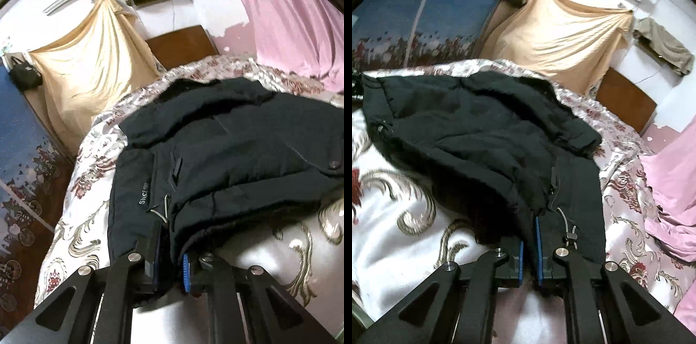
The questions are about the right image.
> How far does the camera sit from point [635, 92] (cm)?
136.9 centimetres
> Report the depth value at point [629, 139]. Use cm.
104.7 centimetres
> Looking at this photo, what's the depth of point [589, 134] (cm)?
46.7 centimetres
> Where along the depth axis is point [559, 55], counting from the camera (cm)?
122.2 centimetres
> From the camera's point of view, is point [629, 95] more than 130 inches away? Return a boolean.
False
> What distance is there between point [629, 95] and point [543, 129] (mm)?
1729 millimetres
